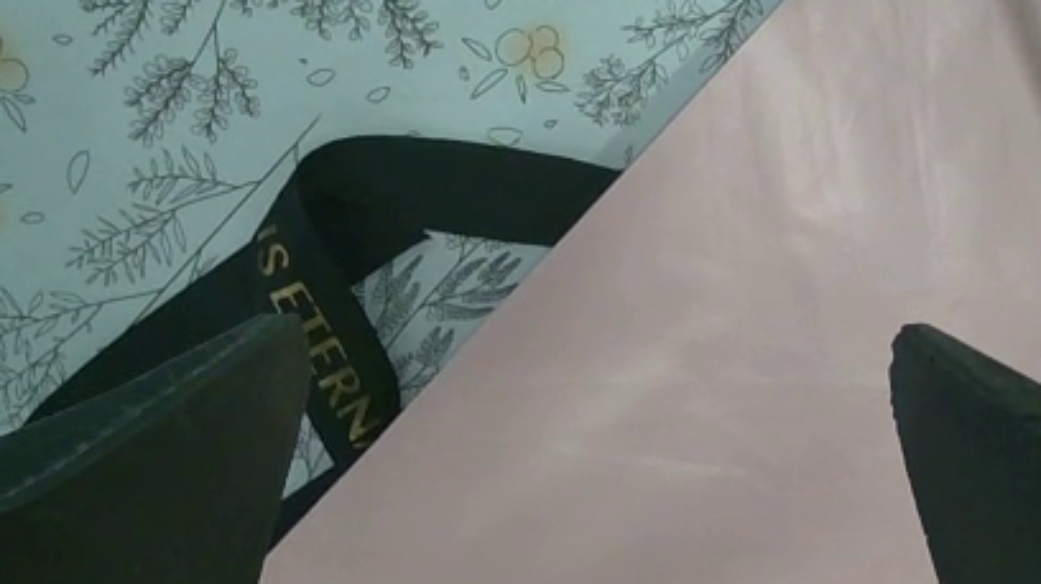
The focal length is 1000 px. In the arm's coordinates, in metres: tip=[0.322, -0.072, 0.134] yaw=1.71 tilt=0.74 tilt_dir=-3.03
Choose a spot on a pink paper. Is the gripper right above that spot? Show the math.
Pink paper: at (621, 582)
Going straight down, the gripper lands at: (591, 237)
Error right in the picture ≈ 0.009 m
Error up in the picture ≈ -0.099 m
Picture right, in the arm's axes = (cos(yaw), sin(yaw)) = (cos(1.71), sin(1.71)) = (-0.139, 0.990)
Picture up, in the arm's axes = (-sin(yaw), cos(yaw)) = (-0.990, -0.139)
Move = error right × picture right + error up × picture up = 0.009 × (-0.139, 0.990) + (-0.099) × (-0.990, -0.139) = (0.097, 0.023) m
Goal = tip + move = (0.322, -0.072) + (0.097, 0.023) = (0.419, -0.049) m
Distance to move = √(0.097² + 0.023²) = 0.100 m
Lined up (within 0.02 m)? 0.100 ≥ 0.02, so no
